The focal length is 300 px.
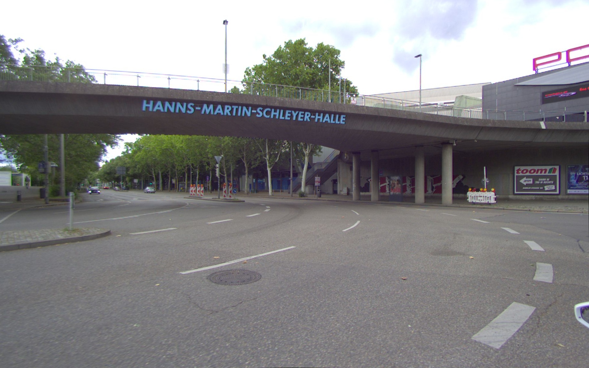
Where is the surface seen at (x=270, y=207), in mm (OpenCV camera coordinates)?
(-1558, 1235, 18128)

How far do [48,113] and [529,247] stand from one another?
2160 cm

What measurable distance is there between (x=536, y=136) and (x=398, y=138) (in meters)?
11.4

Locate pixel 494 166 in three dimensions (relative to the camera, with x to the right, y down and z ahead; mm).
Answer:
(20036, -1887, 30516)

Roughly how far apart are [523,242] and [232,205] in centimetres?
1559

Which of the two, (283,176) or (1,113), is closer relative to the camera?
(1,113)

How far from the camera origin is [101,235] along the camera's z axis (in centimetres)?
801

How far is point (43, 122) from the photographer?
1818cm

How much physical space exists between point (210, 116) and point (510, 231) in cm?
1601

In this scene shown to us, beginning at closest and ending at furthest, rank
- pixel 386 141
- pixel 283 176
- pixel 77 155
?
pixel 386 141 < pixel 77 155 < pixel 283 176

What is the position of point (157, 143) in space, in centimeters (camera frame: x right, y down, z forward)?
(-3326, -979, 7205)

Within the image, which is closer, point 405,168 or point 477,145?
point 477,145

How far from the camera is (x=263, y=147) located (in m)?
57.8

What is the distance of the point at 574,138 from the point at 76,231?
34095mm

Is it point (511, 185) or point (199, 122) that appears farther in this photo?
point (511, 185)

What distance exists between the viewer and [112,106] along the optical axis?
16.6 meters

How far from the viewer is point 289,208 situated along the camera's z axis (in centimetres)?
1731

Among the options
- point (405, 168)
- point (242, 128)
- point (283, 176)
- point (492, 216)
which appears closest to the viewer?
point (492, 216)

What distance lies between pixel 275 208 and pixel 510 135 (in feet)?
69.7

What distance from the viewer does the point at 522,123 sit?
2439 centimetres

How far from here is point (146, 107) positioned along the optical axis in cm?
1712

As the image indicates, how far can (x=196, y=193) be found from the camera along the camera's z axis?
36.8 meters

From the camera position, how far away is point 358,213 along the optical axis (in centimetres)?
1517
